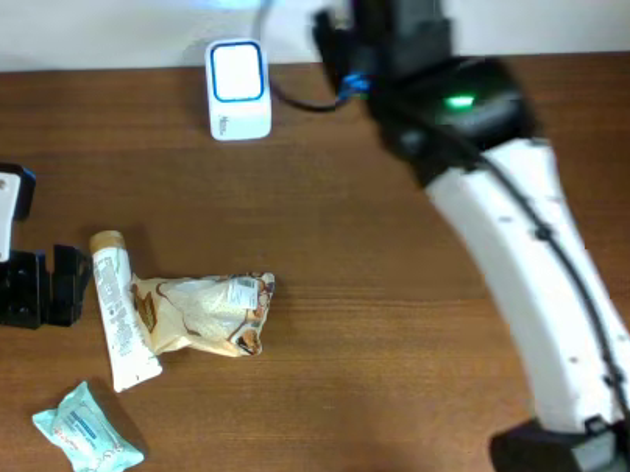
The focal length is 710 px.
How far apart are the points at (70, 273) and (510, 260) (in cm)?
33.5
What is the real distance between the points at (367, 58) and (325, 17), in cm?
10.0
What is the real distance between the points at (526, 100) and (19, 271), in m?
0.39
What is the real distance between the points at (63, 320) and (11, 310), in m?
0.04
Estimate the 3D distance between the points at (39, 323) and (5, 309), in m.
0.03
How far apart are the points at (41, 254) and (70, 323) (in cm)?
6.3
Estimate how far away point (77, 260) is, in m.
0.58
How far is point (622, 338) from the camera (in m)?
0.43
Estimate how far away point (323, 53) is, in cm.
60.7
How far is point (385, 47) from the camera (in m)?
0.49
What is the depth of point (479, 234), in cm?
46.1
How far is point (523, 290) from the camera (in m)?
0.44
